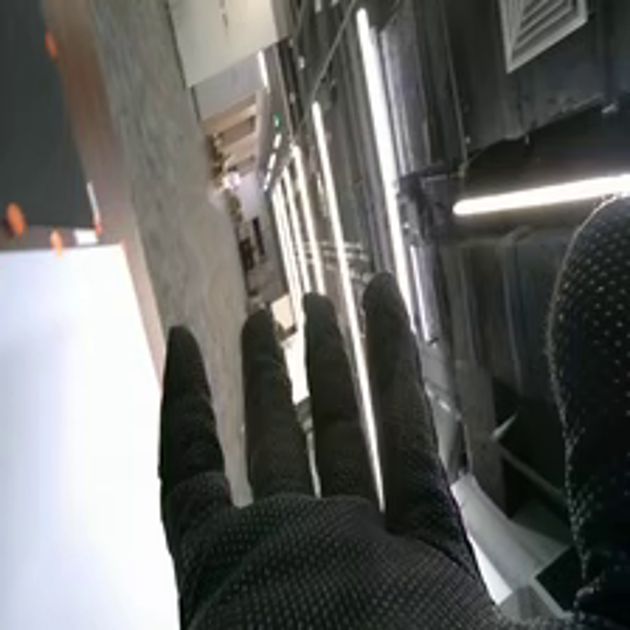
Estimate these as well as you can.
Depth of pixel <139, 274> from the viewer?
18.1 inches
